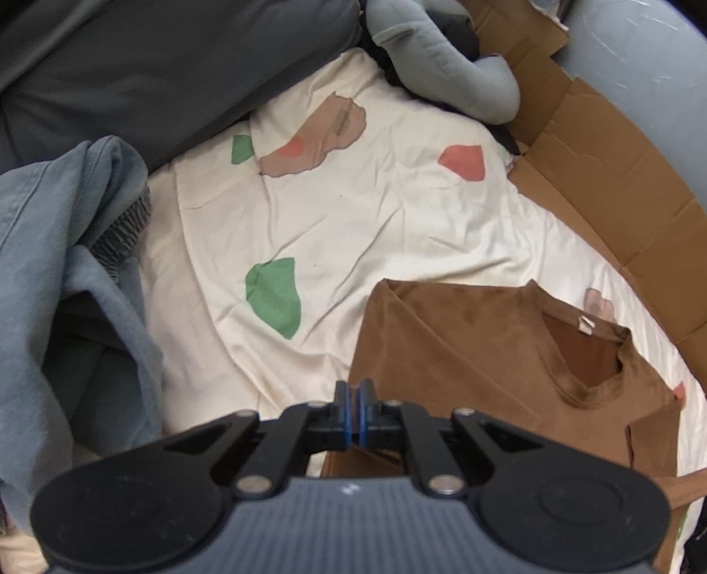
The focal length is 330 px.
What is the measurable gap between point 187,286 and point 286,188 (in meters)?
0.142

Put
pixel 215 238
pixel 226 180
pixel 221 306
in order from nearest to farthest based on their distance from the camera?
1. pixel 221 306
2. pixel 215 238
3. pixel 226 180

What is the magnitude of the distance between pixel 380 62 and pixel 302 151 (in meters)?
0.203

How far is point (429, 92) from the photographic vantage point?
0.349 metres

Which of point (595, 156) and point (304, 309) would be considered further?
point (595, 156)

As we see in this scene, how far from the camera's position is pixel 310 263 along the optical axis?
0.280m

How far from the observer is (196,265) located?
0.250 meters

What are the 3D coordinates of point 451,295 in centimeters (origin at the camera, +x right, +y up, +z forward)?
(9.3, 1.2, 29.6)

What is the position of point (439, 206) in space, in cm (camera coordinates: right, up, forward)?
(9.7, 11.3, 33.8)

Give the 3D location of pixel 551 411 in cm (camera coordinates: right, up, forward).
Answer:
(20.0, -10.3, 27.0)

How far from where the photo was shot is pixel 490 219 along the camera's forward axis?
0.364 m

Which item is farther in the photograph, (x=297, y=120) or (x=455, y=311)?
(x=297, y=120)

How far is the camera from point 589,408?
11.01 inches

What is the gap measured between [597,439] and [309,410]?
35.2cm

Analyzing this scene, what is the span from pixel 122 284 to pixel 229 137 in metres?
0.218

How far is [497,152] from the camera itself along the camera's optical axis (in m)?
0.383

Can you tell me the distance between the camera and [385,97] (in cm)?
35.4

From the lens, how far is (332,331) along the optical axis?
10.50 inches

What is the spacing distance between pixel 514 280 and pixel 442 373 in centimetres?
15.7

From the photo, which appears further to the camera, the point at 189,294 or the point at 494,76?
the point at 494,76

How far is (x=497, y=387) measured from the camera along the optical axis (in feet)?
0.875

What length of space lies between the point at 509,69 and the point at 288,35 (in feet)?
1.189

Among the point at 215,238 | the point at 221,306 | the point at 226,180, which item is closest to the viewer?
the point at 221,306
